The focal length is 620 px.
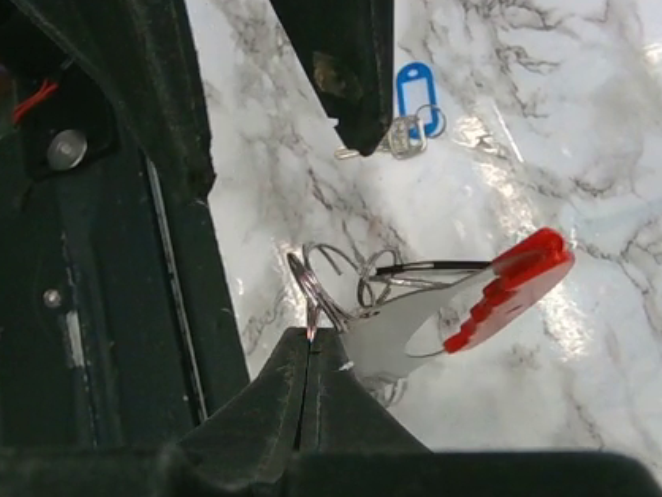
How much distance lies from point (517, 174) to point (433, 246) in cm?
5.9

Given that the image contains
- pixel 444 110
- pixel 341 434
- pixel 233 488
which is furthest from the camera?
pixel 444 110

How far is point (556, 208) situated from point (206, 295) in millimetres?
202

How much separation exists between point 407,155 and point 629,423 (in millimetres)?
178

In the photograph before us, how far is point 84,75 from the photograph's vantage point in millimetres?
435

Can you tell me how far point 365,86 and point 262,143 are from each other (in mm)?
280

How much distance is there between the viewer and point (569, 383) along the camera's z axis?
0.295m

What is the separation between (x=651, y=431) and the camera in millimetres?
279

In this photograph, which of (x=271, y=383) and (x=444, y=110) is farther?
(x=444, y=110)

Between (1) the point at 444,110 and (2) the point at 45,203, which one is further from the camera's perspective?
(2) the point at 45,203

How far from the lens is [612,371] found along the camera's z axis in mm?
291

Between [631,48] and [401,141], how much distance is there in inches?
5.24

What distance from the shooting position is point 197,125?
0.096 metres

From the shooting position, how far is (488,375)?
307mm

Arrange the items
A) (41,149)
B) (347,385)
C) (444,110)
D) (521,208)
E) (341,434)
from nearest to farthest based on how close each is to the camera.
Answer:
(341,434), (347,385), (521,208), (444,110), (41,149)

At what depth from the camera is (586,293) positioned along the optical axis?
305mm

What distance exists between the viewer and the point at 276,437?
8.3cm

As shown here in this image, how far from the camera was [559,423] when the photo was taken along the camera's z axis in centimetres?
29.1

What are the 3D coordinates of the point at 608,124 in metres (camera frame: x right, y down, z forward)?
(0.147, -0.066, 0.326)

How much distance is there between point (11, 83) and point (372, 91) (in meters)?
0.439

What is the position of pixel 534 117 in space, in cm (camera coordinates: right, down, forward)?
(11.1, -7.1, 33.9)

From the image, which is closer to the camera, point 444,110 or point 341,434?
point 341,434

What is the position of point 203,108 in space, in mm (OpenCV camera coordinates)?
(-20, -22, 97)
